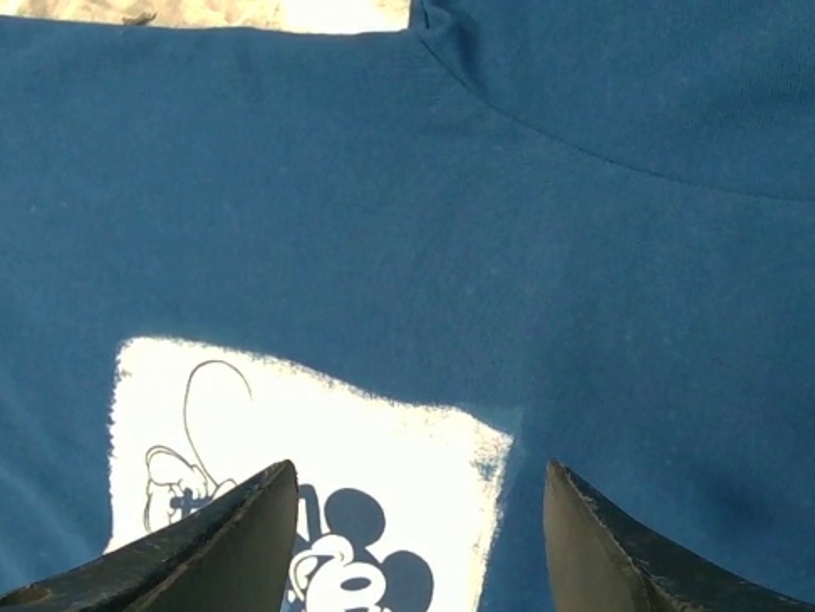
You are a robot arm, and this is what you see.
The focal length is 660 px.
From the lens, the creased t-shirt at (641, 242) is about 20.4 cm away.
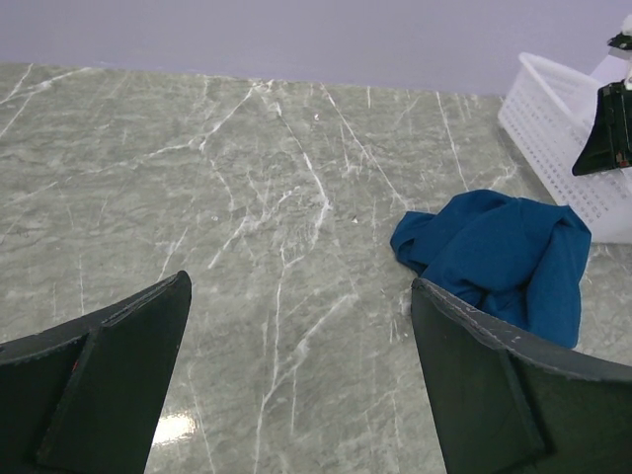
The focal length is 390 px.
From the lens, the blue fabric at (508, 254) is about 41.5 cm away.
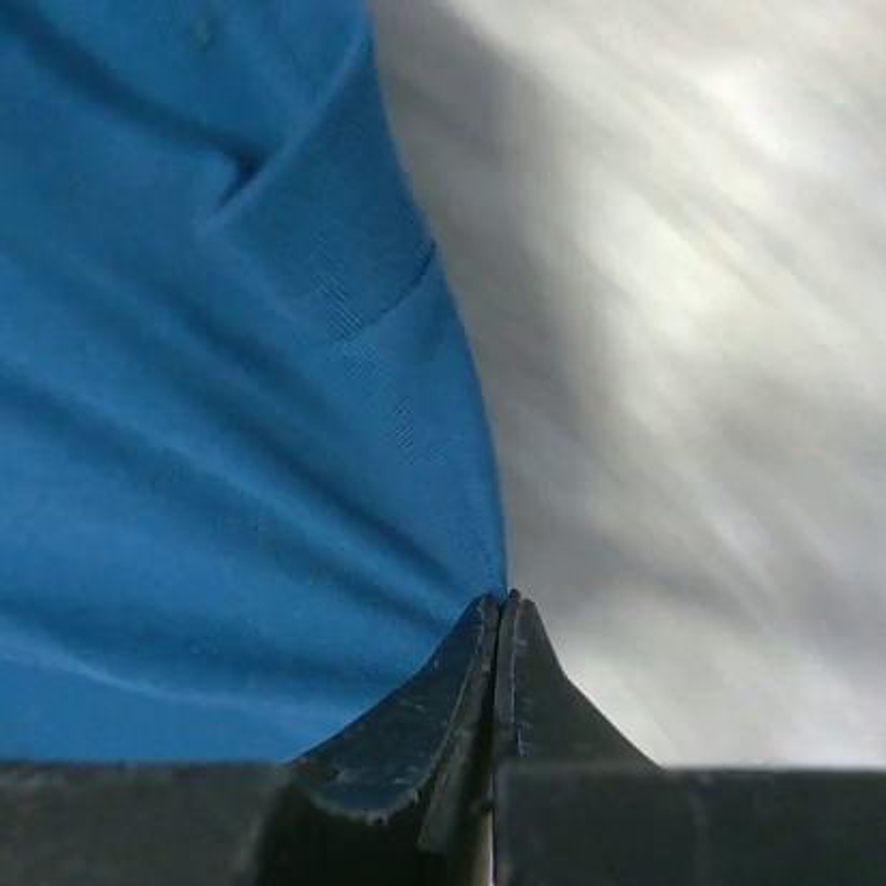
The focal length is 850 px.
From the lens, the blue fabric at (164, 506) is about 16.8 cm away.
